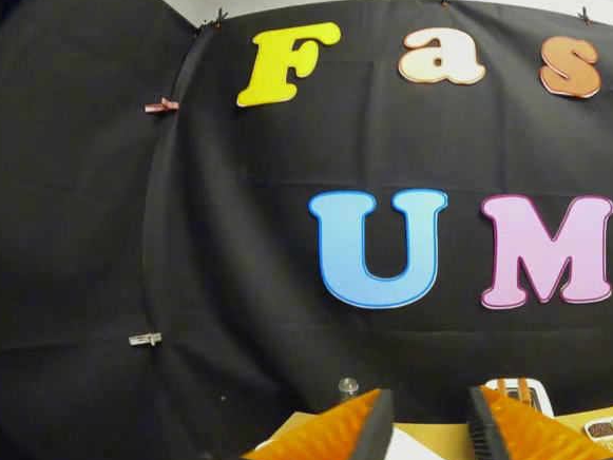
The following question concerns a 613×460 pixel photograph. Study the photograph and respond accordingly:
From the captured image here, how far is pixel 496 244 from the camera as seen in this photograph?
2.183 ft

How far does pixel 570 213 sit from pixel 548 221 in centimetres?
6.5

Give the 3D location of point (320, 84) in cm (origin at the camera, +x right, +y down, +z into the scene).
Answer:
(1.0, -43.9, 83.9)

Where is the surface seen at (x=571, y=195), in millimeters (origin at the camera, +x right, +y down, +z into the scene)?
(614, -100, 612)

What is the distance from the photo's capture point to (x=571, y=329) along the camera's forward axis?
0.581m

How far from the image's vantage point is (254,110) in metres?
0.889

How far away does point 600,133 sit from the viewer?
0.585m

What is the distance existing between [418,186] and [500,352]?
0.493m

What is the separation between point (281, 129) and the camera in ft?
2.812

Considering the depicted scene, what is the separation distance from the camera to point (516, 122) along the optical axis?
2.204ft

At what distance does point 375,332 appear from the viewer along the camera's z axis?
2.419 ft

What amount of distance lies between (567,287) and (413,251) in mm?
389

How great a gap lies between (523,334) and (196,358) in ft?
2.803

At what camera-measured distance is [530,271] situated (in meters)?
0.634

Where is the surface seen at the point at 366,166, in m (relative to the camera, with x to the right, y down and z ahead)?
(0.137, -0.172, 0.780)

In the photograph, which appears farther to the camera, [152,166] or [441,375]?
[152,166]

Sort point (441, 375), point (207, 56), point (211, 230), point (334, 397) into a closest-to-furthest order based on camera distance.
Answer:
1. point (441, 375)
2. point (334, 397)
3. point (211, 230)
4. point (207, 56)

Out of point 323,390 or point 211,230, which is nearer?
point 323,390

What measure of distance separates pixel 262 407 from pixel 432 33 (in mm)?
1268

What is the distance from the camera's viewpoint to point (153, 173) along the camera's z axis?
906 mm

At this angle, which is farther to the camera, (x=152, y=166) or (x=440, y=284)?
(x=152, y=166)

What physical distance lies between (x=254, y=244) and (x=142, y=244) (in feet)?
1.113

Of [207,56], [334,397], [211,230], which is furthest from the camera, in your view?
[207,56]
